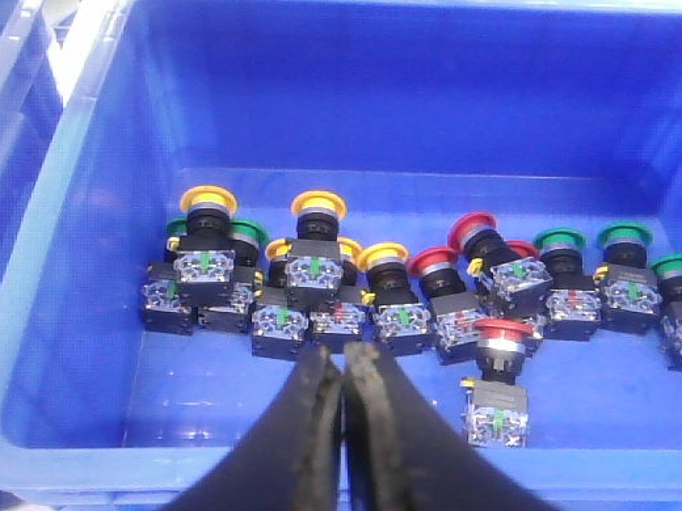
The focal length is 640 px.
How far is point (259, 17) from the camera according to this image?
0.43 meters

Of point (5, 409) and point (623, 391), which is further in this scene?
point (623, 391)

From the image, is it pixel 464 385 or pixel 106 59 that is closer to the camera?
pixel 106 59

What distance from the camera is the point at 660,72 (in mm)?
471

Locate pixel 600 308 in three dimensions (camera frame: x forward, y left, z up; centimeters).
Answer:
(45.4, -18.2, -3.7)

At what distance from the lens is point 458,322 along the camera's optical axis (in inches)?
16.93

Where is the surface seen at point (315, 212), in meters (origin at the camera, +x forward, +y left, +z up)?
(0.436, 0.017, 0.029)

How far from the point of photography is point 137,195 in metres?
0.42

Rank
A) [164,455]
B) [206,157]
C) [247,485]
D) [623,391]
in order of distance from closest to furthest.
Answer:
1. [247,485]
2. [164,455]
3. [623,391]
4. [206,157]

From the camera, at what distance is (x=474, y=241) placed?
1.475ft

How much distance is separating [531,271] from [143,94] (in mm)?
285

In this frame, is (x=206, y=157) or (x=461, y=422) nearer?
(x=461, y=422)

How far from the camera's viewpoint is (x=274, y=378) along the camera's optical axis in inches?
16.79

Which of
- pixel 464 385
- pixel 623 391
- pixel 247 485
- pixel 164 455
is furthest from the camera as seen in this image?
pixel 623 391

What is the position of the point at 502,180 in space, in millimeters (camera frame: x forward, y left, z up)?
(551, -139, 65)

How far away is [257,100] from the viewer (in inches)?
19.01

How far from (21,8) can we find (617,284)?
43.0cm

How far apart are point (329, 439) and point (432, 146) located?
448mm

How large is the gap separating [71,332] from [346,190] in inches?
10.85

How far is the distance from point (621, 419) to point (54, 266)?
352mm

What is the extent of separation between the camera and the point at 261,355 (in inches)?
17.05

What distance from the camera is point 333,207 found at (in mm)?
445

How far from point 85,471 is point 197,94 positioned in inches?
12.53
